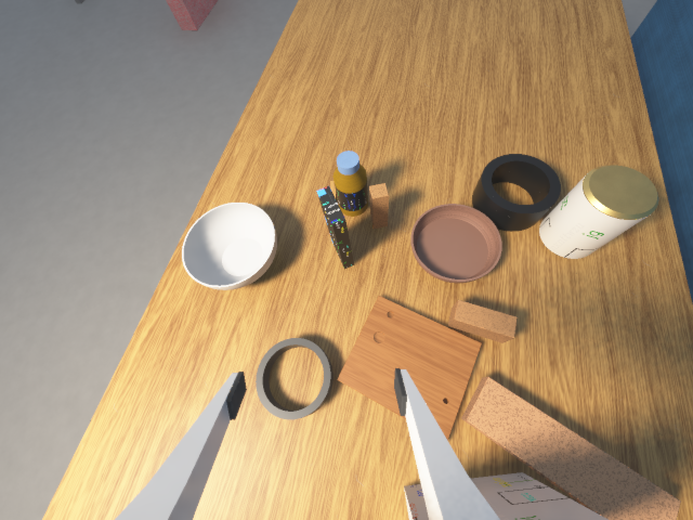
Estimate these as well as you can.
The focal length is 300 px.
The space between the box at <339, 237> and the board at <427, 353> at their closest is 6 cm.
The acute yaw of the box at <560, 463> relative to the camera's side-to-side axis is 36 degrees.
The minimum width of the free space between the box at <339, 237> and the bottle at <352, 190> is 4 cm.
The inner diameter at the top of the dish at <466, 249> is 12 cm.
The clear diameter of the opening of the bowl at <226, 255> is 13 cm.
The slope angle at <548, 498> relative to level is 90 degrees.
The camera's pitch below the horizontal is 65 degrees.
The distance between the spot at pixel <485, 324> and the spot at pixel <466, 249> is 12 cm.
